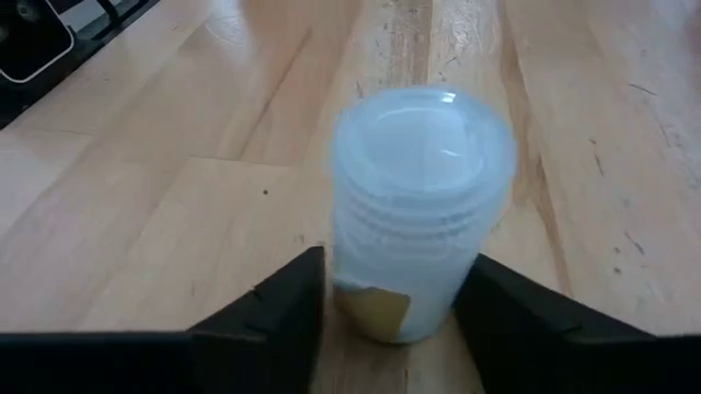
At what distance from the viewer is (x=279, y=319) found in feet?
0.205

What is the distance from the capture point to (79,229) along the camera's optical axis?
0.118 meters

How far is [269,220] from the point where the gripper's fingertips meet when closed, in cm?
4.2

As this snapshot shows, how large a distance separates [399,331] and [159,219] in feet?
0.289

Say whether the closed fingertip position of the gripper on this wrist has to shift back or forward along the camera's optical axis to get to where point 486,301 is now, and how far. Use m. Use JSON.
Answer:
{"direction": "back", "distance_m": 0.029}

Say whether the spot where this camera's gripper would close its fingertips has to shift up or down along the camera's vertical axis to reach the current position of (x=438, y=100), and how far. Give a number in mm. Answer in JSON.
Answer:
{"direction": "up", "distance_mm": 39}

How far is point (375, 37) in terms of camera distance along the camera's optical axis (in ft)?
0.638

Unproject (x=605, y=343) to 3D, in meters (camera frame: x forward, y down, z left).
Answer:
(0.048, 0.020, -0.035)

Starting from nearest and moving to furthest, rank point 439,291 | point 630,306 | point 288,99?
1. point 439,291
2. point 630,306
3. point 288,99

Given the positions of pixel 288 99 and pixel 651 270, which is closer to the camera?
pixel 651 270

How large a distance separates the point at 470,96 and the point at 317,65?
76 millimetres

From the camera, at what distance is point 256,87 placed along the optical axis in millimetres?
166

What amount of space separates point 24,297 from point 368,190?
11.2 centimetres

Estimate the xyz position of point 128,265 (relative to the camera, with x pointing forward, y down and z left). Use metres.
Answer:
(0.110, 0.020, 0.070)

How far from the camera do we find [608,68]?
179mm

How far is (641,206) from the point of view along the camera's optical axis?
0.414 ft

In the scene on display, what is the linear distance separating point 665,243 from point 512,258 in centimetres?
5.3

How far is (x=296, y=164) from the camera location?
135 millimetres

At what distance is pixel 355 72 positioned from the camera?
0.173 metres

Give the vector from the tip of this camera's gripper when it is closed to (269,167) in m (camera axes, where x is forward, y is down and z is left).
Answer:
(0.025, -0.031, 0.042)

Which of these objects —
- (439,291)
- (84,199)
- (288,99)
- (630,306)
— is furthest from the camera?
(288,99)

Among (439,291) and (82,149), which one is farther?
(82,149)

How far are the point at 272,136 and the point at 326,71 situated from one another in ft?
0.166

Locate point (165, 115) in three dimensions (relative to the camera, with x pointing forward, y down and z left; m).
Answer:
(0.155, -0.038, 0.082)

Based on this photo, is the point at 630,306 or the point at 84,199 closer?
the point at 630,306

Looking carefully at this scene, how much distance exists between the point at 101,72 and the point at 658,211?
0.249m

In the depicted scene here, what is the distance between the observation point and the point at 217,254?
0.368 ft
